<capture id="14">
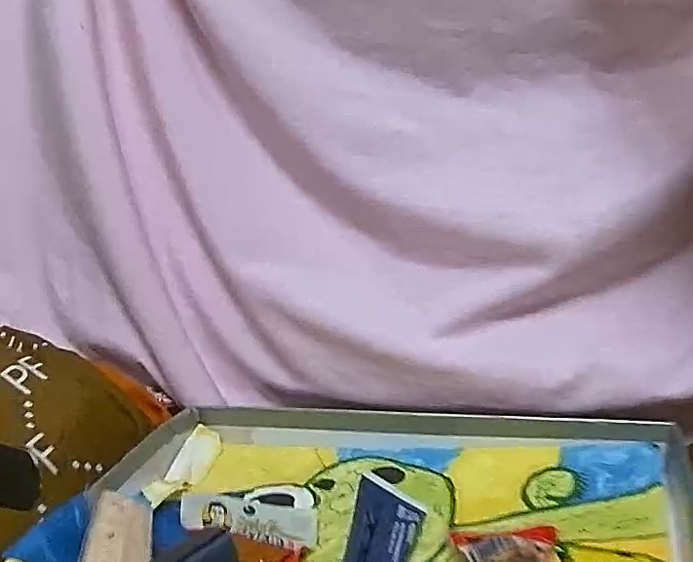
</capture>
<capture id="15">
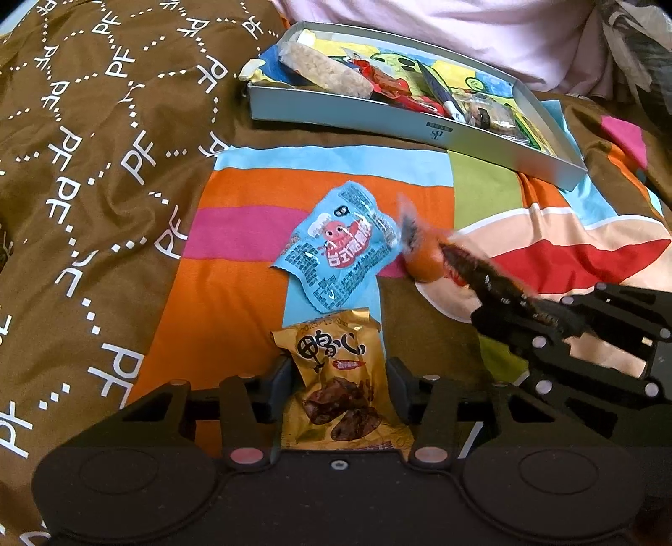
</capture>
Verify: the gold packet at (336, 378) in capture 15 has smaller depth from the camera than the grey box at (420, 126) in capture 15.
yes
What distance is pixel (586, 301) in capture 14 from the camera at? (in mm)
Close to 487 mm.
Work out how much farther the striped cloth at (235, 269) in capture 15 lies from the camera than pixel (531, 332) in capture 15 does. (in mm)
55 mm, approximately.
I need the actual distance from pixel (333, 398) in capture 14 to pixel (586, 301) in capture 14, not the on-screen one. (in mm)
About 193 mm.
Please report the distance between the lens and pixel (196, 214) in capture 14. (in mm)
About 567 mm.
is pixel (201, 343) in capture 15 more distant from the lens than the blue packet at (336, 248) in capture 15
no
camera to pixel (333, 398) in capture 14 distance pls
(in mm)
Pixel (333, 398) in capture 14 sits about 519 mm away.
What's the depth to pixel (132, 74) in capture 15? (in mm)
Roughly 181 mm.
